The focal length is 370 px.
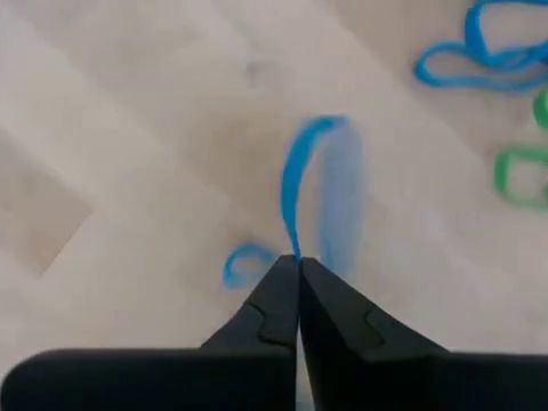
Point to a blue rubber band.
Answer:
(301, 184)

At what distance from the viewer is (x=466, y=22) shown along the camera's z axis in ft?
0.537

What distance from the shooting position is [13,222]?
0.565 feet

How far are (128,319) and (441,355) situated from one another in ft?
0.581

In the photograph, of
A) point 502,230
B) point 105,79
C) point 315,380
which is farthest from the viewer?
point 502,230

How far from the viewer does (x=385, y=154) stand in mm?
175

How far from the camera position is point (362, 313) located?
2.80 inches

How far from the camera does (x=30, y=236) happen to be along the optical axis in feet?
0.571

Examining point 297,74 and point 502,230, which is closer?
point 297,74

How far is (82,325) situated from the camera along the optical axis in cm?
18.5

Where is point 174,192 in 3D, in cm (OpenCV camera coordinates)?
(-4.7, -0.6, 17.3)

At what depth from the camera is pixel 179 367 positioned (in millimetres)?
34

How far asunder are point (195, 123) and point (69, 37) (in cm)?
6.5

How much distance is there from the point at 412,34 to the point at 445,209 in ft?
0.271

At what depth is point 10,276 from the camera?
178 mm

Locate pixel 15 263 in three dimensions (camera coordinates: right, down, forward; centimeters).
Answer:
(-12.6, 2.8, 17.6)

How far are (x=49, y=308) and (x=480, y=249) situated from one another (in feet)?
0.717

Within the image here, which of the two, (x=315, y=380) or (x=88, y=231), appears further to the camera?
(x=88, y=231)
